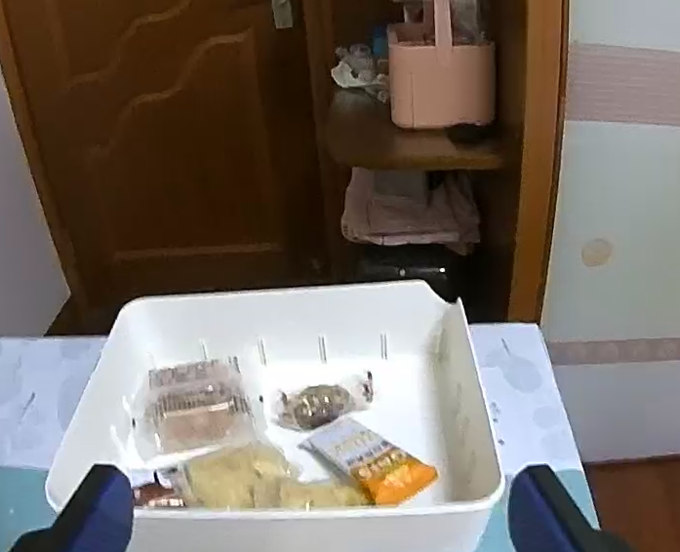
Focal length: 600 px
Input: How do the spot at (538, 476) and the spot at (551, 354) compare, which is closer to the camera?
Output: The spot at (538, 476).
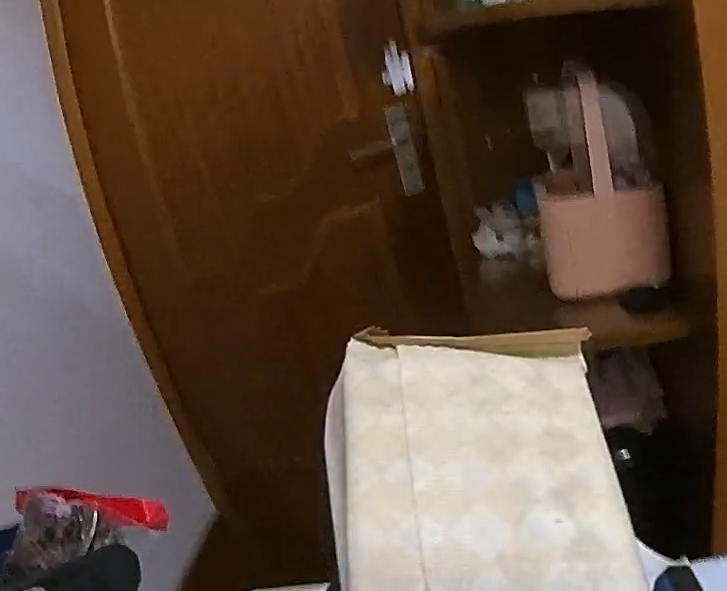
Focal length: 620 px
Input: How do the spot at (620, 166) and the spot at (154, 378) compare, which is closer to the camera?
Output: The spot at (620, 166).
